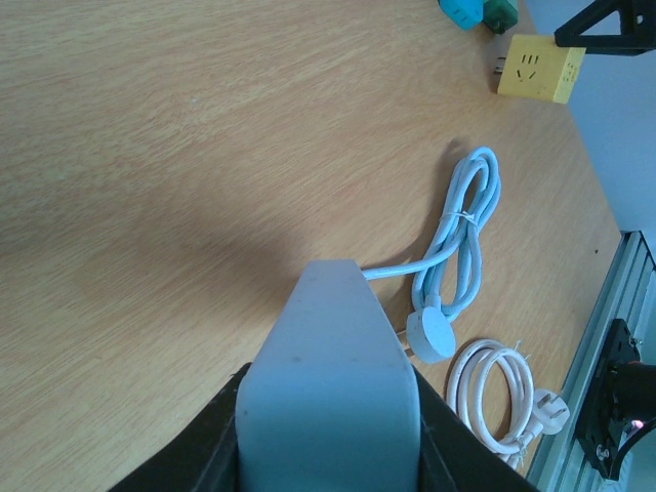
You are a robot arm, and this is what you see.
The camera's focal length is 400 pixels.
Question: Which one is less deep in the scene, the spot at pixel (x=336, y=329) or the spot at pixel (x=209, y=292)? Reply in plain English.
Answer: Looks like the spot at pixel (x=336, y=329).

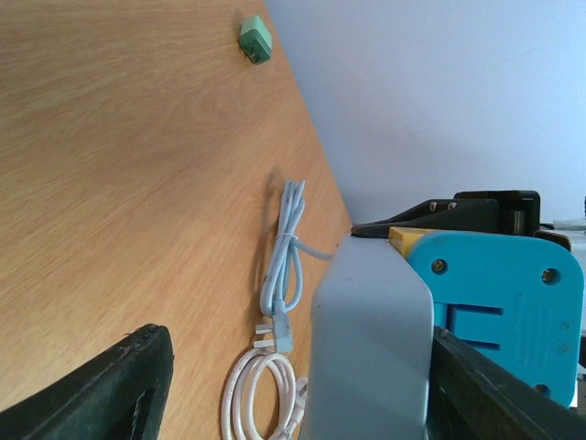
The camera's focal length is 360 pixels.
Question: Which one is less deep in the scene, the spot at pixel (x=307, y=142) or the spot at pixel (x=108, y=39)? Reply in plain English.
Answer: Looks like the spot at pixel (x=108, y=39).

